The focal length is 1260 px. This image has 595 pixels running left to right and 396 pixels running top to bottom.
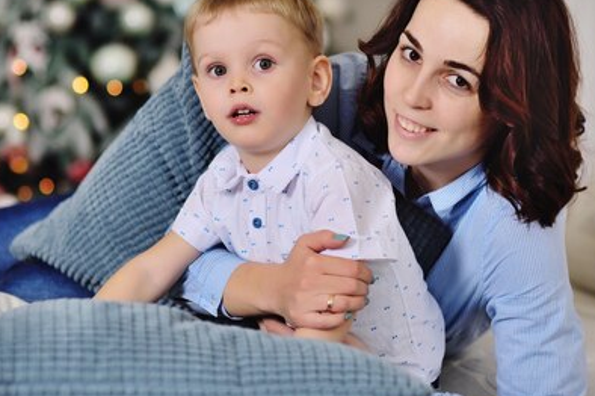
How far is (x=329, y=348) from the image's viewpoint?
4.44 ft

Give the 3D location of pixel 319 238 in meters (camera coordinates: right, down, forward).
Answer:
(0.03, 0.05, 1.50)

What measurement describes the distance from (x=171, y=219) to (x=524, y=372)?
62cm

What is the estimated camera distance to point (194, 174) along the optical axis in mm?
1909

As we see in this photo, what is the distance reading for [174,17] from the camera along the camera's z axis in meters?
3.75

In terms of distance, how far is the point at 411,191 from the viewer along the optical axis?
181 cm

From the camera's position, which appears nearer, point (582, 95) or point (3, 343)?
point (3, 343)

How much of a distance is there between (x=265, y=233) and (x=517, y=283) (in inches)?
13.3

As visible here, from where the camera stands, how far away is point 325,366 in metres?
1.33

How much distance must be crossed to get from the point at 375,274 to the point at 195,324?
29 centimetres

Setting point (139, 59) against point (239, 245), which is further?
point (139, 59)

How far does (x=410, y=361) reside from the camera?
1.65 m

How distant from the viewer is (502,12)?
5.18 feet

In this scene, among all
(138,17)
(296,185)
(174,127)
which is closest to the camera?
(296,185)

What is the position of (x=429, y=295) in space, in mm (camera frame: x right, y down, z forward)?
(176, 129, 1670)

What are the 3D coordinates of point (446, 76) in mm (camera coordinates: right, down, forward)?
(192, -157, 1613)

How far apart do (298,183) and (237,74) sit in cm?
16

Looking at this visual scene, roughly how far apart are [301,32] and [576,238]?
110 centimetres

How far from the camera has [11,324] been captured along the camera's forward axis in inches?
51.6

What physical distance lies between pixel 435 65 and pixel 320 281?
34cm

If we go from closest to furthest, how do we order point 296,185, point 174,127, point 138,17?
point 296,185, point 174,127, point 138,17

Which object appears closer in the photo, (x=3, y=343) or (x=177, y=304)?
(x=3, y=343)

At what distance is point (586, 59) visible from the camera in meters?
3.95
